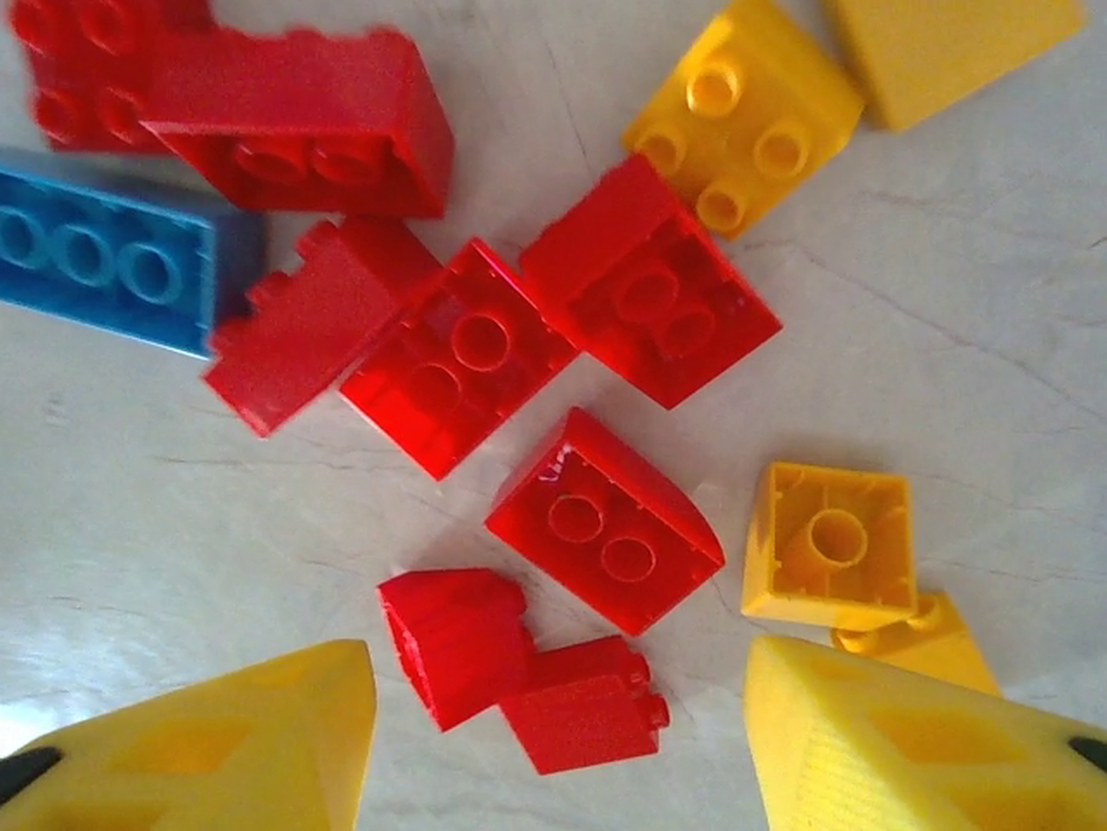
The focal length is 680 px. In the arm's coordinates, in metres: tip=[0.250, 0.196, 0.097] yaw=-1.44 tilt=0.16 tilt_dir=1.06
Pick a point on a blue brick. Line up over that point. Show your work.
Blue brick: at (135, 258)
Spot straight below the gripper: (591, 477)
Gap right in the picture: about -0.100 m
Gap up in the picture: about 0.048 m
Picture right, in the arm's axes = (cos(yaw), sin(yaw)) = (cos(-1.44), sin(-1.44)) = (0.130, -0.991)
Picture up, in the arm's axes = (-sin(yaw), cos(yaw)) = (0.991, 0.130)
Move = gap right * picture right + gap up * picture up = -0.100 * (0.130, -0.991) + 0.048 * (0.991, 0.130) = (0.035, 0.105) m
New position = tip + move = (0.250, 0.196) + (0.035, 0.105) = (0.285, 0.301) m
Distance to move = sqrt(0.035^2 + 0.105^2) = 0.111 m
Lined up before moving (within 0.02 m)? 0.111 >= 0.02, so no
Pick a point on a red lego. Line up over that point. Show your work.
Red lego: at (590, 511)
Spot straight below the gripper: (591, 477)
Gap right in the picture: about 0.000 m
Gap up in the picture: about -0.010 m
Picture right, in the arm's axes = (cos(yaw), sin(yaw)) = (cos(-1.44), sin(-1.44)) = (0.130, -0.991)
Picture up, in the arm's axes = (-sin(yaw), cos(yaw)) = (0.991, 0.130)
Move = gap right * picture right + gap up * picture up = 0.000 * (0.130, -0.991) + (-0.010) * (0.991, 0.130) = (-0.010, -0.001) m
New position = tip + move = (0.250, 0.196) + (-0.010, -0.001) = (0.240, 0.195) m
Distance to move = sqrt((-0.010)^2 + (-0.001)^2) = 0.010 m
Lined up before moving (within 0.02 m)? 0.010 < 0.02, so yes
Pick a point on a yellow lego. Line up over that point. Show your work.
Yellow lego: at (755, 111)
Spot straight below the gripper: (591, 477)
Gap right in the picture: about 0.030 m
Gap up in the picture: about 0.074 m
Picture right, in the arm's axes = (cos(yaw), sin(yaw)) = (cos(-1.44), sin(-1.44)) = (0.130, -0.991)
Picture up, in the arm's axes = (-sin(yaw), cos(yaw)) = (0.991, 0.130)
Move = gap right * picture right + gap up * picture up = 0.030 * (0.130, -0.991) + 0.074 * (0.991, 0.130) = (0.077, -0.020) m
New position = tip + move = (0.250, 0.196) + (0.077, -0.020) = (0.327, 0.176) m
Distance to move = sqrt(0.077^2 + (-0.020)^2) = 0.080 m
Lined up before moving (within 0.02 m)? 0.080 >= 0.02, so no
